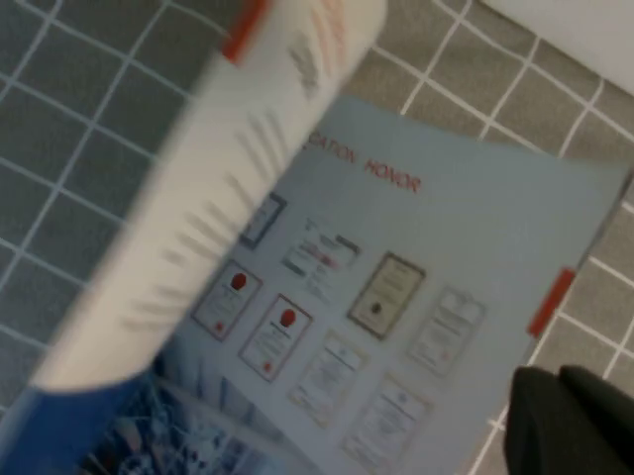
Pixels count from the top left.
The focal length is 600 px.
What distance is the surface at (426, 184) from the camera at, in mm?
345 mm.

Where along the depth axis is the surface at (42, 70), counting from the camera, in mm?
327 mm.

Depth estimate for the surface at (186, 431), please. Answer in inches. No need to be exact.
13 in.

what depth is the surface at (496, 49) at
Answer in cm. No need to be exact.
36 cm.

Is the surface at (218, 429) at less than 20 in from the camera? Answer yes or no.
Yes.

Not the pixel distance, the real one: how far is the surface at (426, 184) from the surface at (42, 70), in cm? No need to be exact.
22 cm.

